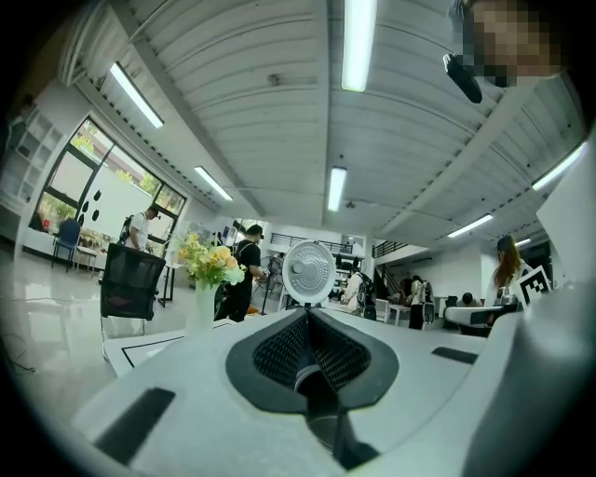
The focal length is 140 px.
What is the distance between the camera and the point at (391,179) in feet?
6.8 feet
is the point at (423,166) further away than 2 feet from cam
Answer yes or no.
Yes
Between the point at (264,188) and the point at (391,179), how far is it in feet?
8.5 feet
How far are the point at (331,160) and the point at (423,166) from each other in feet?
4.7 feet
